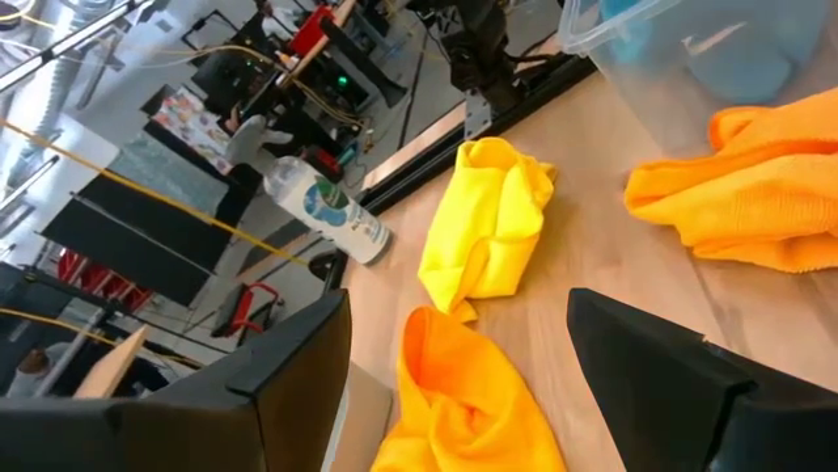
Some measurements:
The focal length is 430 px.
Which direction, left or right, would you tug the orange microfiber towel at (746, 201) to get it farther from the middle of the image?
right

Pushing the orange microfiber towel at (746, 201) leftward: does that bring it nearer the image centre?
yes

